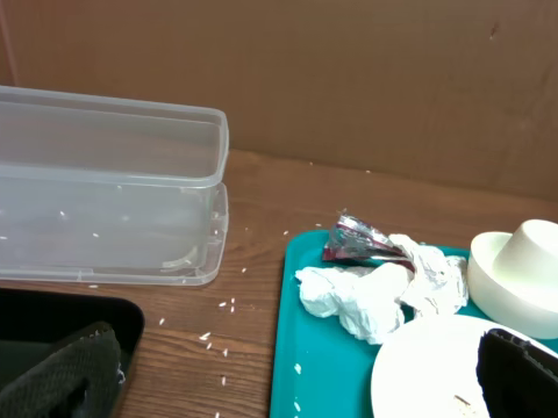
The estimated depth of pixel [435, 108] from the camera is 22.0 inches.
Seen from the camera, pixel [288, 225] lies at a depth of 17.6 inches.
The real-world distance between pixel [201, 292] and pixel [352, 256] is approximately 5.6 inches.
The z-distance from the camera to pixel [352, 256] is 14.0 inches.
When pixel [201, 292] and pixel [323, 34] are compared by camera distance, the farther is pixel [323, 34].
